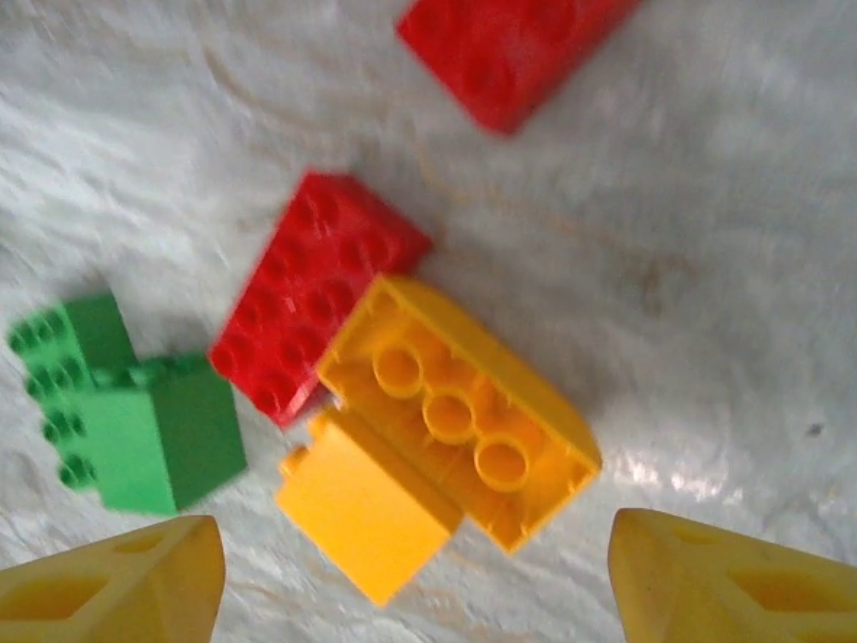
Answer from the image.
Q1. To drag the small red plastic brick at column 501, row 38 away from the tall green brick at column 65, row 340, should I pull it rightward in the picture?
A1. Yes

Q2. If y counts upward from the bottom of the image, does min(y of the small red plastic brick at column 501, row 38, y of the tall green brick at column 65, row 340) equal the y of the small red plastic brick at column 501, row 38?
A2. No

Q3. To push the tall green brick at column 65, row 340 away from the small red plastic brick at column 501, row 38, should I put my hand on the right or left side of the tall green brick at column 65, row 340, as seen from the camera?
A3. Right

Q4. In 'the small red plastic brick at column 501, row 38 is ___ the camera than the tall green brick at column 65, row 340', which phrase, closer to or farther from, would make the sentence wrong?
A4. Farther from

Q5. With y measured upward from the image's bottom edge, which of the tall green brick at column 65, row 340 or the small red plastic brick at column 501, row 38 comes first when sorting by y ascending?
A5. The tall green brick

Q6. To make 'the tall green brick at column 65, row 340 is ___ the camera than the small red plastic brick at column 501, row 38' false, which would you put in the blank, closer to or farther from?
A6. Closer to

